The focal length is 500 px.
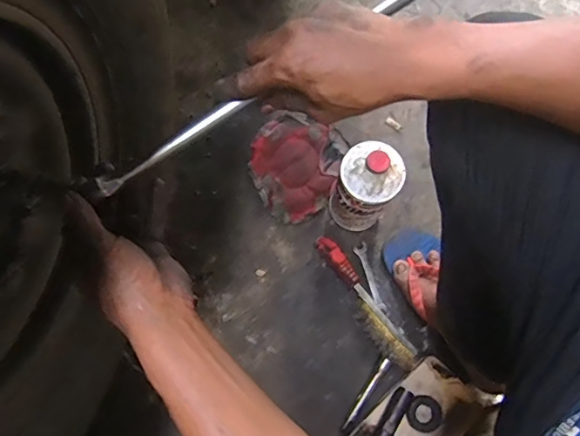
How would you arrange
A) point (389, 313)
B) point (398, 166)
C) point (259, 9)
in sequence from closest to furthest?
point (398, 166), point (389, 313), point (259, 9)

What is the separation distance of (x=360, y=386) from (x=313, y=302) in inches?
5.73

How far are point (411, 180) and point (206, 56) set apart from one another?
1.406 feet

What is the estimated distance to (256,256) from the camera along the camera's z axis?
0.810 m

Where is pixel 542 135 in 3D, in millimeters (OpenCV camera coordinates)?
(203, -66, 403)

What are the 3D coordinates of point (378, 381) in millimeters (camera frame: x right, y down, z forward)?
(130, 241, 737)

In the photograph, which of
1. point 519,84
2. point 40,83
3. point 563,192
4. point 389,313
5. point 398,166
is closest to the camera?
point 519,84

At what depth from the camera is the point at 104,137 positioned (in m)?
0.547

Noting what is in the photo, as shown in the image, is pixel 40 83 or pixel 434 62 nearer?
pixel 434 62

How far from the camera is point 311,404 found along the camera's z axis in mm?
746

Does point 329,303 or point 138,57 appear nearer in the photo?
point 138,57

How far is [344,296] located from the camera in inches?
31.30

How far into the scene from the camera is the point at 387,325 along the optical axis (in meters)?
0.772

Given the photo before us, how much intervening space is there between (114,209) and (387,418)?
1.717ft

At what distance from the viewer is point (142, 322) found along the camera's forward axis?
13.82 inches

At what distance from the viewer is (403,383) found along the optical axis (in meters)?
0.771

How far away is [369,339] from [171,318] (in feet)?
1.523

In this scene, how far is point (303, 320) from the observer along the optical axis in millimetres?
787

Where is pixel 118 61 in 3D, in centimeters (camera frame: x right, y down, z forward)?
(-17.6, -16.0, 51.1)

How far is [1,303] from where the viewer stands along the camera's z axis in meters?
0.473

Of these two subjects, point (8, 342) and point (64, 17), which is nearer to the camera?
point (64, 17)

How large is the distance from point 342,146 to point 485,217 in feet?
1.413

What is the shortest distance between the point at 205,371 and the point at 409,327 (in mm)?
503
